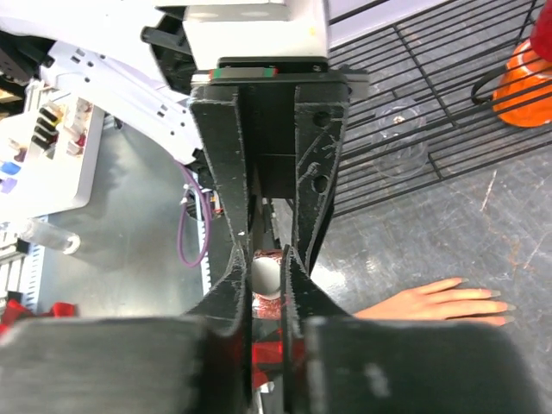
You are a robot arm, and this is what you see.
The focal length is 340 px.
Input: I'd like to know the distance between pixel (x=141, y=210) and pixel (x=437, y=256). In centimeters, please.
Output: 51.0 cm.
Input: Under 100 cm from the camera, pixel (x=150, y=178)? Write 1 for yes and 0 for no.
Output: 1
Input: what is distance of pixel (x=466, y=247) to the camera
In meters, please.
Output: 0.454 m.
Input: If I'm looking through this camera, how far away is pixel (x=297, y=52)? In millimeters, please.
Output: 147 mm.
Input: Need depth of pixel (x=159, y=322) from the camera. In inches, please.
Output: 1.4 in.
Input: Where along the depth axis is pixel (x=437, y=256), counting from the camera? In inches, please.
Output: 18.1 in.
